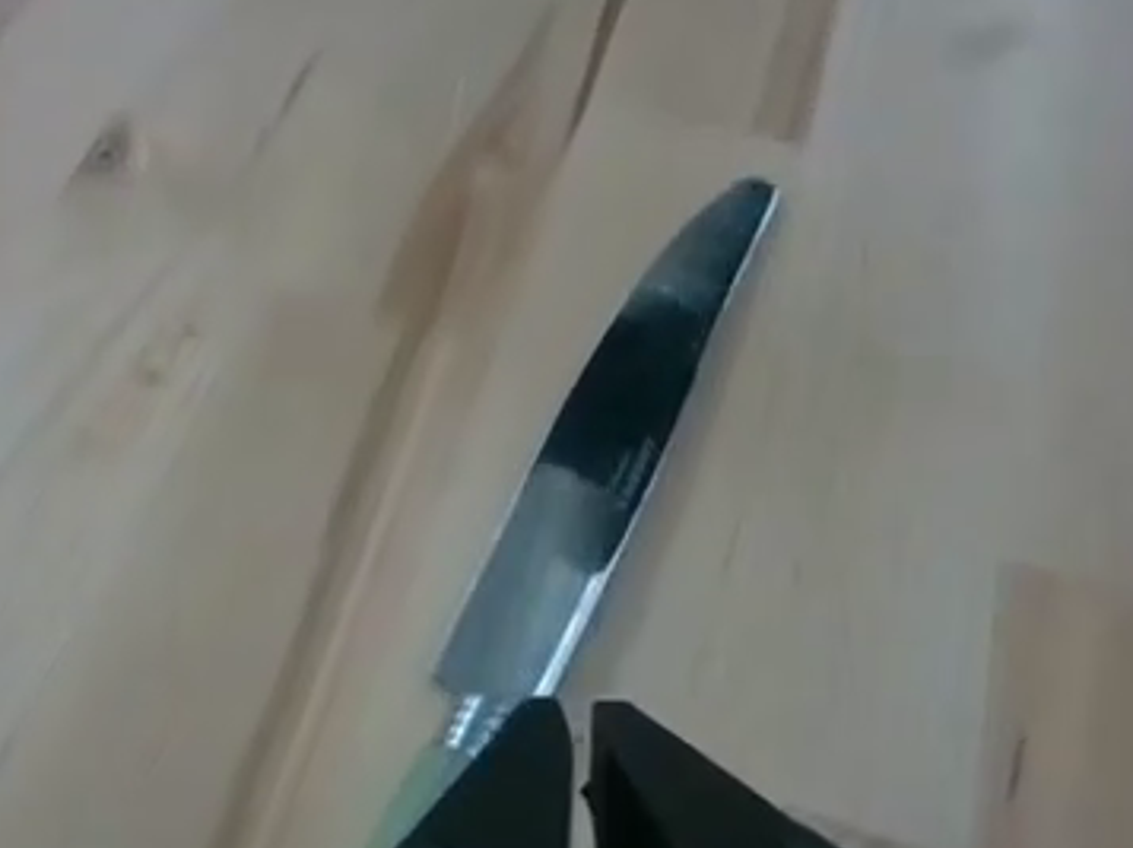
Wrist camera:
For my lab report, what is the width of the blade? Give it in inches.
roughly 0.7 inches
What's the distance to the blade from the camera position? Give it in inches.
roughly 6.2 inches
